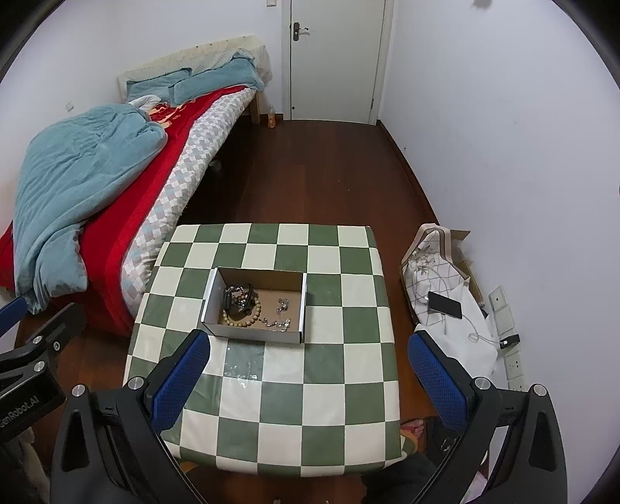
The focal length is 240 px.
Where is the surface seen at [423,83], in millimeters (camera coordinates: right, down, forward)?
(736, -1147, 1071)

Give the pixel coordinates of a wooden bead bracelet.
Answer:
(241, 318)

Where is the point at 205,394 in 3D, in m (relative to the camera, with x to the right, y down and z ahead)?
(-0.193, 0.245, 0.369)

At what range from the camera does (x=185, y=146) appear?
840mm

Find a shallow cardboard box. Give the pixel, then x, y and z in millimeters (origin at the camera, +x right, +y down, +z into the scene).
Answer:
(211,294), at (-183, 59, 422)

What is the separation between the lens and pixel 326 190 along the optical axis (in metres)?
1.400

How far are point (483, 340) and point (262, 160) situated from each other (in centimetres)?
167.5

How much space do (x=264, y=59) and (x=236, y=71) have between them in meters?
0.313

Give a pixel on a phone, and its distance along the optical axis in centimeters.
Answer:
[445, 304], 74.9 centimeters

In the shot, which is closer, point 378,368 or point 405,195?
point 378,368

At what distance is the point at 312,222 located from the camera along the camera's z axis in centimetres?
123.9

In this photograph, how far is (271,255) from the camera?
0.557m

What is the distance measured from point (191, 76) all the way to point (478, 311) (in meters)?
2.480

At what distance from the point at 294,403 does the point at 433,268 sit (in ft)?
2.408

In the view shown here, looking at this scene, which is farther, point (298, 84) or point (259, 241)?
point (298, 84)

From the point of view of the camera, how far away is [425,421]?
67.5cm

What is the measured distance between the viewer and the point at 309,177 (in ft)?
4.831

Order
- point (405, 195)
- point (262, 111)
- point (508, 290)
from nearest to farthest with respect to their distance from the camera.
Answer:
point (508, 290) → point (405, 195) → point (262, 111)

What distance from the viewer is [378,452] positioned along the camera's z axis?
1.035 feet

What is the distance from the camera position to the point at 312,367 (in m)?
0.415
